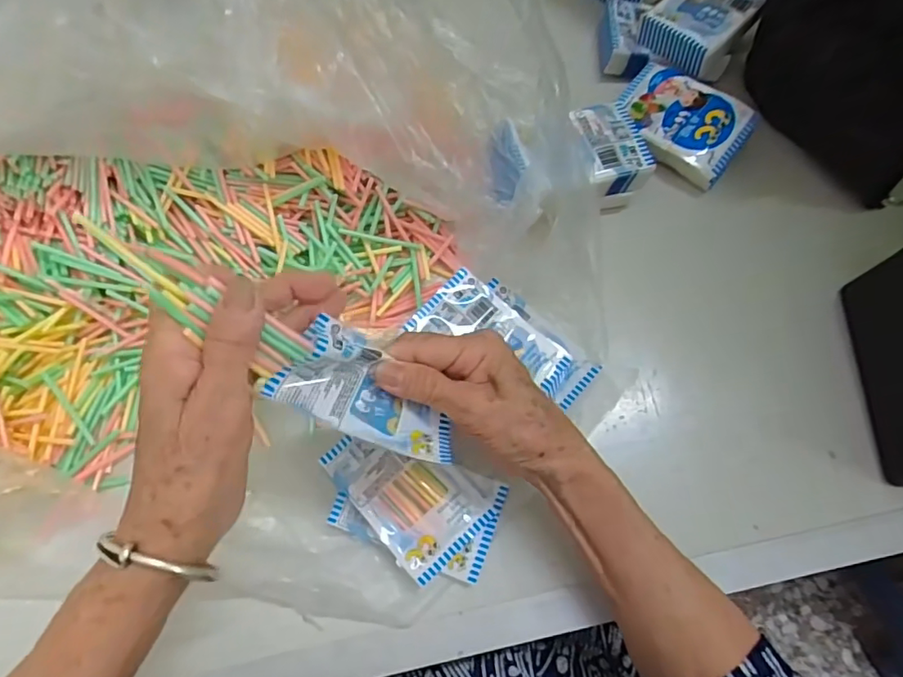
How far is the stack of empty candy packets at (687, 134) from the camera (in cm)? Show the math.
Edge pixels: (628, 84), (735, 156)
True size ≈ 10.7 cm
Size in the image = sqrt((735 - 628)^2 + (156 - 84)^2) = 129 px
Focal length ≈ 540 px
Depth = focal length * true size / size in the image = 540 * 10.7 / 129 = 44.8 cm
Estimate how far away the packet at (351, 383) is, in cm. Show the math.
Edge pixels: (269, 377), (451, 463)
True size ≈ 10.8 cm
Size in the image = sqrt((451 - 269)^2 + (463 - 377)^2) = 201 px
Depth = focal length * true size / size in the image = 540 * 10.8 / 201 = 29.0 cm
